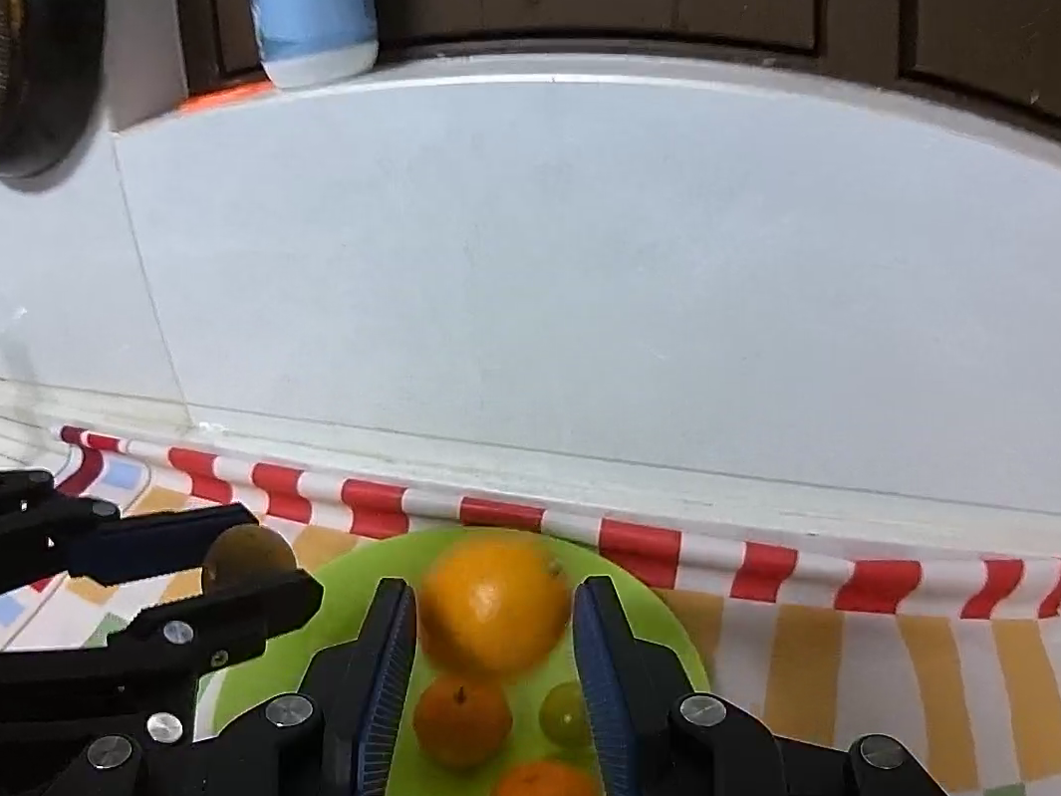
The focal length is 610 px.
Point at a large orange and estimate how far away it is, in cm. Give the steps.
Position in the image: (496, 613)
Endpoints: (489, 674), (499, 535)
Size in the image = sqrt((499 - 489)**2 + (674 - 535)**2) = 139 px
True size ~ 2.7 cm
Distance from the camera = focal length * true size / size in the image = 610 * 2.7 / 139 = 11.8 cm
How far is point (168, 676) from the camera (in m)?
0.105
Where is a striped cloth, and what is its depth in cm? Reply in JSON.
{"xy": [934, 692], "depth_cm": 23.1}
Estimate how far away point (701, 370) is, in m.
0.265
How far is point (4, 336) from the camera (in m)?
0.408
